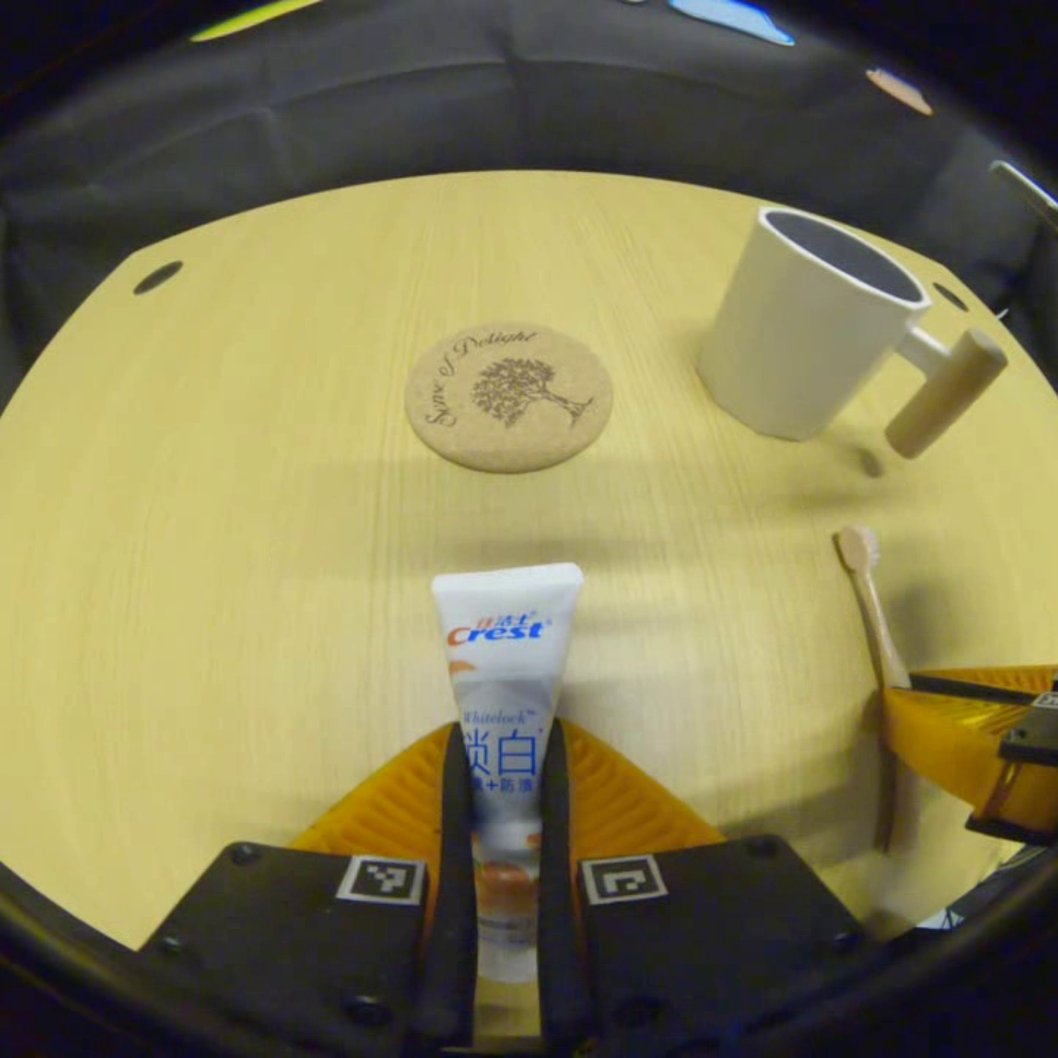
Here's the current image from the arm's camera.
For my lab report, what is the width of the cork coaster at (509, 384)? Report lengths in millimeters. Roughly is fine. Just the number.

92

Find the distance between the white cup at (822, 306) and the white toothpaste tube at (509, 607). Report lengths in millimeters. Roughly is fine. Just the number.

158

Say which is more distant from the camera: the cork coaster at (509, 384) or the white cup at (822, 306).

cork coaster

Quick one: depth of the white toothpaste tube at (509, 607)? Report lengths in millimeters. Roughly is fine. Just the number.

131

